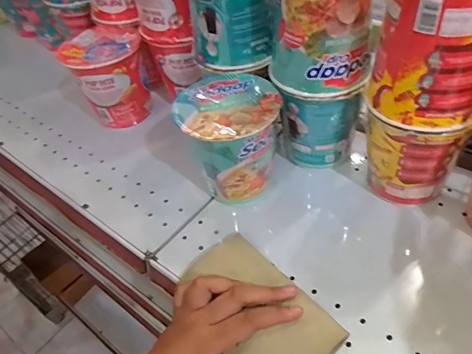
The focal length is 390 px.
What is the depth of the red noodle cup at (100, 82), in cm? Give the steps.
Edges: (105, 25), (106, 126)
True size ≈ 13.7 cm
Apparent size = √((106 - 105)² + (126 - 25)²) = 101 px
Distance from the camera = focal length · true size / apparent size = 390 · 13.7 / 101 = 52.9 cm
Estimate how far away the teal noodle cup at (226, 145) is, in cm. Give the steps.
Edges: (226, 73), (226, 202)
True size ≈ 14.1 cm
Apparent size = 202 - 73 = 129 px
Distance from the camera = focal length · true size / apparent size = 390 · 14.1 / 129 = 42.6 cm
